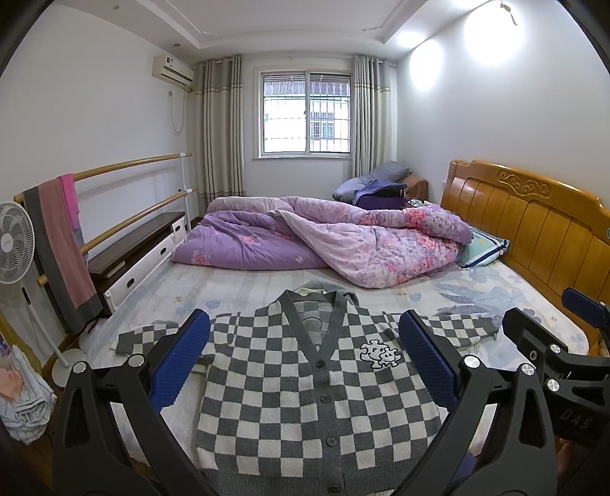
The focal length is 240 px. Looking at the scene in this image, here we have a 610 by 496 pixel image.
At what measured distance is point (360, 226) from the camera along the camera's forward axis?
119.5cm

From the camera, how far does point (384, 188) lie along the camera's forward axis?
2.27m

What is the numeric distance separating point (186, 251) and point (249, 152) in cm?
241.6

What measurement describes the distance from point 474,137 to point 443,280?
1348 mm

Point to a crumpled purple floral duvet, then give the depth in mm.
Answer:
(324, 240), 1073 mm

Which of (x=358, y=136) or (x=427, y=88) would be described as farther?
(x=358, y=136)

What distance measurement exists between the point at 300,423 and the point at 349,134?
3.44 meters

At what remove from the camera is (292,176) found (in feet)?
10.56

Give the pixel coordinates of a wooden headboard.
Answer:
(534, 229)

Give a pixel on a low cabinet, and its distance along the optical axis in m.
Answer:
(141, 252), 1.613 m

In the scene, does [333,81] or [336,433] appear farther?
[333,81]

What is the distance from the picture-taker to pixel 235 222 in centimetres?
138.8

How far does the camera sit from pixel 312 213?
150.5cm

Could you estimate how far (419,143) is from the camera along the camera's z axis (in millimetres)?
2352

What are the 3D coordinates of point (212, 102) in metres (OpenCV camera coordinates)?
(-1.273, -2.004, 2.638)

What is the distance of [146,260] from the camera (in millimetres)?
1619

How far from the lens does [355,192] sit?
2515 millimetres

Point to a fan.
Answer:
(15, 244)

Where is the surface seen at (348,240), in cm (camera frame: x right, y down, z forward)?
(20.9, -2.6, 106.7)

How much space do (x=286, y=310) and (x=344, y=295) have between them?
242 mm

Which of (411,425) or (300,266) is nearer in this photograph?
(411,425)
